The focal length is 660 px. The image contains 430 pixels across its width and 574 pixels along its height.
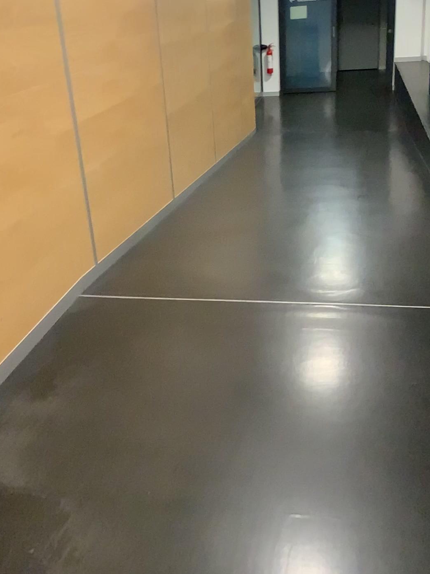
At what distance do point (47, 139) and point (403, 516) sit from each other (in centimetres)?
216

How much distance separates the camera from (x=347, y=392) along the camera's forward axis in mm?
2422

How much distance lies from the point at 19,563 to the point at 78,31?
2501 millimetres

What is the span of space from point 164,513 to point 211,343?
99cm

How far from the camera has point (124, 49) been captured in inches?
159

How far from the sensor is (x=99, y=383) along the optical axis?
259 cm

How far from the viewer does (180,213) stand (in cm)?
474

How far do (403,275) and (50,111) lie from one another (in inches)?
75.2

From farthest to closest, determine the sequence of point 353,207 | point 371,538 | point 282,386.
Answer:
point 353,207, point 282,386, point 371,538

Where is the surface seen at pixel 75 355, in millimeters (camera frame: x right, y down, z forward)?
(-591, 289, 2804)

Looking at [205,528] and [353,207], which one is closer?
[205,528]

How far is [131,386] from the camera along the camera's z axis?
256 centimetres

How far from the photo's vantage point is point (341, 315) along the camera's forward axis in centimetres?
298

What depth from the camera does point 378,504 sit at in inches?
75.6

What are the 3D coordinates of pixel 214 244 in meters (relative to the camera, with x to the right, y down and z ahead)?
(0.00, -0.26, 4.01)

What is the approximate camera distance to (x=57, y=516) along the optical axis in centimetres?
196

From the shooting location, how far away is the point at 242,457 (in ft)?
7.04

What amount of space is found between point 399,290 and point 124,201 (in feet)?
5.96

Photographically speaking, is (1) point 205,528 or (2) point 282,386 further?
(2) point 282,386

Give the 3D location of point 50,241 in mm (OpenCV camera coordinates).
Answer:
(-772, -215, 3076)

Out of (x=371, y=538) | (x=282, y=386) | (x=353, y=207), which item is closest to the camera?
(x=371, y=538)

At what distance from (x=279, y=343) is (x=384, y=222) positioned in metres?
1.72

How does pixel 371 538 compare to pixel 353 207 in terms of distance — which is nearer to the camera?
pixel 371 538
